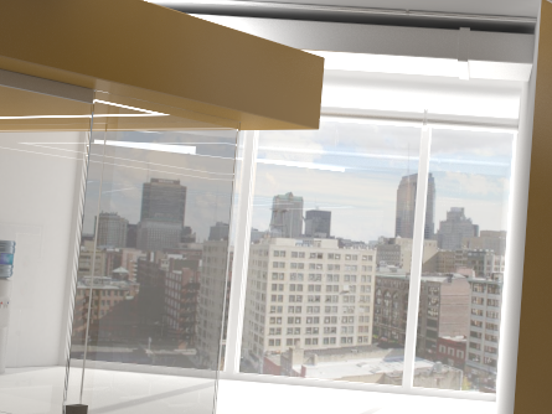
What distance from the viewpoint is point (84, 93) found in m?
9.11

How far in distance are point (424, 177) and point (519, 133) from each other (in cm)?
355

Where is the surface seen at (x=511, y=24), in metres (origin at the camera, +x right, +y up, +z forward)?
(2.32, 1.81, 10.65)

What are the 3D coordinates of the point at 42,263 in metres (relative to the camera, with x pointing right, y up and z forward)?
(-1.80, -0.44, 8.87)

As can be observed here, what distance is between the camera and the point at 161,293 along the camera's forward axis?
32.2 ft

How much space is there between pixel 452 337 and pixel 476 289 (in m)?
0.86

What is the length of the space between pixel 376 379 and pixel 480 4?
8.86m

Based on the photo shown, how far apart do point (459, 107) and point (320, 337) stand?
4.34 metres

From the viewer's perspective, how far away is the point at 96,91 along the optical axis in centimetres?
919

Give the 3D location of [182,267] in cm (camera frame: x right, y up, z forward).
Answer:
(-82, -53, 999)

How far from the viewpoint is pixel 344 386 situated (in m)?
17.6

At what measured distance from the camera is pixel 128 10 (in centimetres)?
876

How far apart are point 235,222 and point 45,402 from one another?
932 cm

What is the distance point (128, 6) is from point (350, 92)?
25.0 feet

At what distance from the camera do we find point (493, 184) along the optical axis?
17356 millimetres

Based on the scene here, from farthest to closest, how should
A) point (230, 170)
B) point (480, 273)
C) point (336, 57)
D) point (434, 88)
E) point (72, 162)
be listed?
point (480, 273) > point (434, 88) > point (336, 57) > point (230, 170) > point (72, 162)

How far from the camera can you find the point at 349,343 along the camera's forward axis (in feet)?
57.9

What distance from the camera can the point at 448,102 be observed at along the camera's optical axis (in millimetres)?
16132

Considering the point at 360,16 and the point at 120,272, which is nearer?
the point at 120,272

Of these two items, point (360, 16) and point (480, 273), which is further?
point (480, 273)

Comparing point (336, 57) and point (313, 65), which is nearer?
point (313, 65)

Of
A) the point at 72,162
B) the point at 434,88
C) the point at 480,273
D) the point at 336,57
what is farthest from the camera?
the point at 480,273

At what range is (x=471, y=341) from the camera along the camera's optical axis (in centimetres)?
1728
